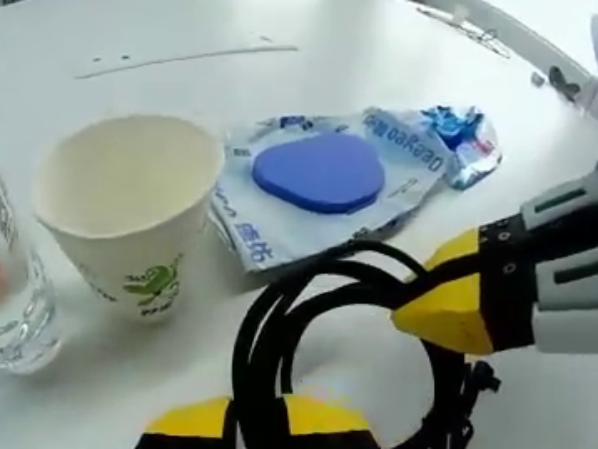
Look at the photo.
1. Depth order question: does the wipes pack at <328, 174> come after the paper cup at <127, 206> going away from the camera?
yes
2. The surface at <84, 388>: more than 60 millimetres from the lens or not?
yes
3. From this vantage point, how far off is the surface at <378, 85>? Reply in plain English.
In this image, the depth of the surface at <378, 85> is roughly 42.7 centimetres.
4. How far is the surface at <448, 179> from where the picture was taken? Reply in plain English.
The estimated depth of the surface at <448, 179> from the camera is 31.3 centimetres.
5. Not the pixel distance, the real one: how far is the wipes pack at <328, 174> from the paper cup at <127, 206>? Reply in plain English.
The real-world distance between the wipes pack at <328, 174> and the paper cup at <127, 206> is approximately 14.9 centimetres.
